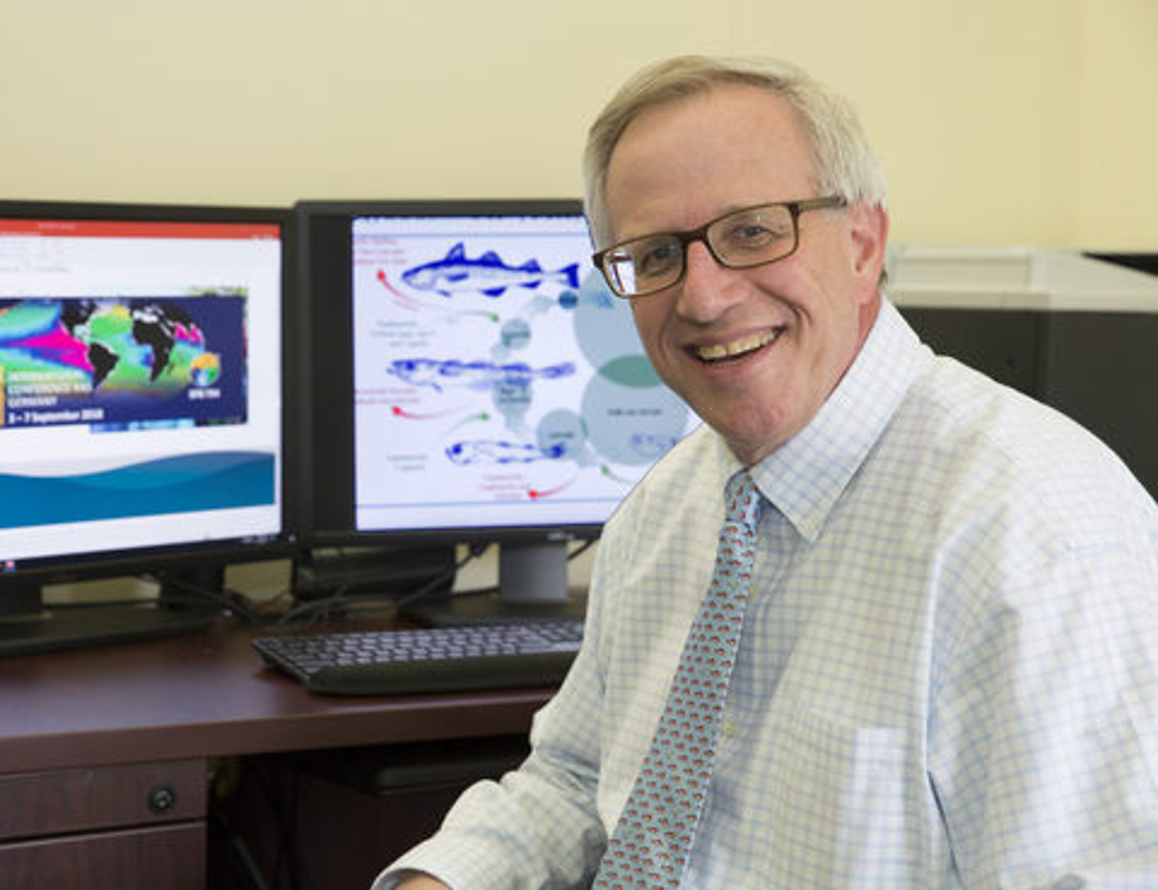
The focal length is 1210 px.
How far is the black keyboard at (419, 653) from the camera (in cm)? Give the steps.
Opposite edges: (269, 661), (581, 647)
Actual size ~ 35.2 cm
Size in the image = sqrt((581 - 269)**2 + (661 - 647)**2) = 312 px
Depth = focal length * actual size / size in the image = 1210 * 35.2 / 312 = 136.5 cm
